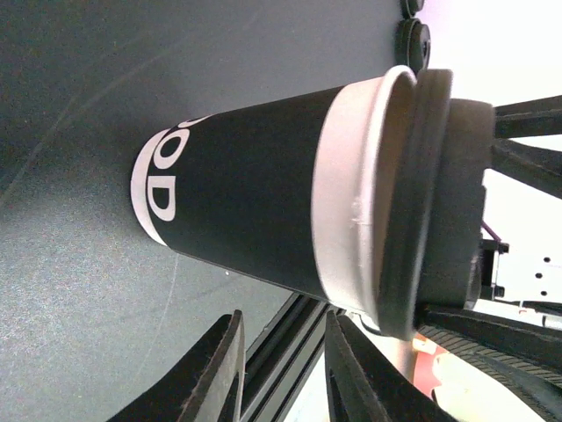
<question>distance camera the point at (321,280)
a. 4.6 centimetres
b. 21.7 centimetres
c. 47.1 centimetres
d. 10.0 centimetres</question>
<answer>d</answer>
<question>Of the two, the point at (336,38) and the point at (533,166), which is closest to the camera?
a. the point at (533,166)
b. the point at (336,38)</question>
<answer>a</answer>
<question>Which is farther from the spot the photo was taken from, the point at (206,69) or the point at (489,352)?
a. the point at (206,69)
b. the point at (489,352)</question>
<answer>a</answer>
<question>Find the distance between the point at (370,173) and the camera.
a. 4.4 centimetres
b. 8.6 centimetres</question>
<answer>b</answer>
